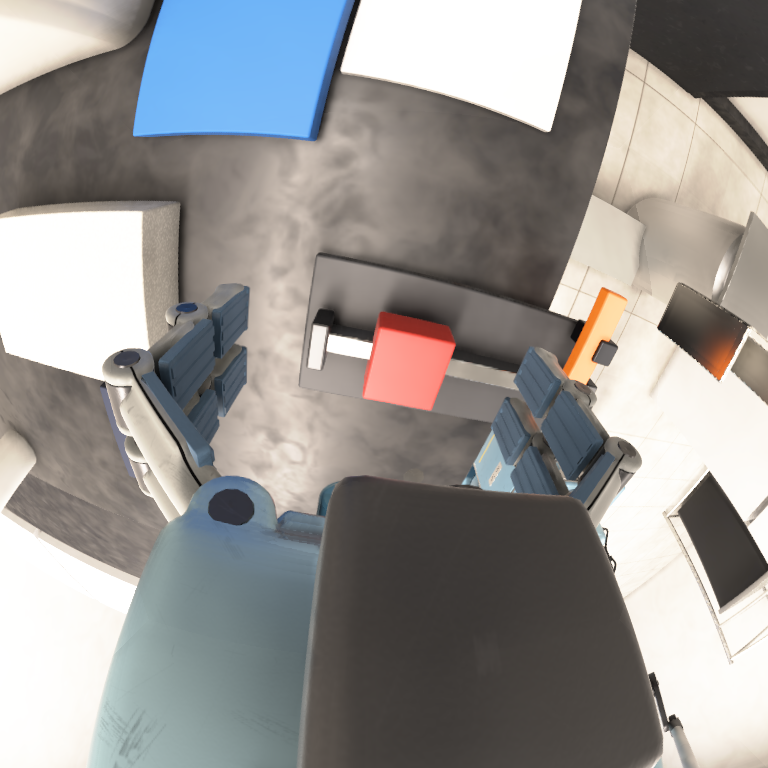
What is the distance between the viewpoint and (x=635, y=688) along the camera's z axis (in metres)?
0.016

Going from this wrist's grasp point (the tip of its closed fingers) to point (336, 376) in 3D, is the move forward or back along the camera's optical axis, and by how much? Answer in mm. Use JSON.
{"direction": "forward", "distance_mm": 121}

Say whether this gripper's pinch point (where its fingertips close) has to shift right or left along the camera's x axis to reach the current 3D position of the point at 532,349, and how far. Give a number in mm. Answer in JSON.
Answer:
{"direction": "right", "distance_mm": 65}

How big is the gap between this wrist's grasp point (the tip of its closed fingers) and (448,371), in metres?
0.108

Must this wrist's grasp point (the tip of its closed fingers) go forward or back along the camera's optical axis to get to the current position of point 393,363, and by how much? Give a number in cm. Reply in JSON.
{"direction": "forward", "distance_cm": 7.3}

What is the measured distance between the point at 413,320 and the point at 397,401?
56 millimetres

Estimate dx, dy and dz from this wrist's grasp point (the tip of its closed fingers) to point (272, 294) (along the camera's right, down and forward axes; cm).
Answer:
(-8.2, -5.7, 9.3)

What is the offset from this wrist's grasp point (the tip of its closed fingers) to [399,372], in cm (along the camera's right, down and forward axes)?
(1.0, 0.2, 7.7)

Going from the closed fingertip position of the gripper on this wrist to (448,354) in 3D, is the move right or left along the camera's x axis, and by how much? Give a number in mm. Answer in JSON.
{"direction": "right", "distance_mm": 41}

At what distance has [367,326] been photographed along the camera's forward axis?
0.811 ft

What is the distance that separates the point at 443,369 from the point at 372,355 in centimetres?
4.7

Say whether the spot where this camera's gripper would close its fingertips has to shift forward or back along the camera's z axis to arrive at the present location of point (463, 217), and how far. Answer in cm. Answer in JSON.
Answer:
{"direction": "forward", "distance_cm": 6.3}

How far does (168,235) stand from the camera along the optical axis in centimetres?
19.8

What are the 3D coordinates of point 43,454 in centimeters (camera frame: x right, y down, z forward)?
(-55.1, 11.4, 36.3)

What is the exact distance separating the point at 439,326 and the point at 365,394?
6.8cm

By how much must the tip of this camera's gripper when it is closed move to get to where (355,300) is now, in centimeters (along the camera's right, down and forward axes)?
(-2.0, -4.9, 8.7)

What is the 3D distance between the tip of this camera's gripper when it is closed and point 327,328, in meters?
0.081

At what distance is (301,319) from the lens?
0.254 meters

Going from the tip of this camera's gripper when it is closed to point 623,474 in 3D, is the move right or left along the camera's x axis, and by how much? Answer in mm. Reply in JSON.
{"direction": "right", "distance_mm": 74}

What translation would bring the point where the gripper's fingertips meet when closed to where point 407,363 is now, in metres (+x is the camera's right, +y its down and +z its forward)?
(0.015, -0.004, 0.073)
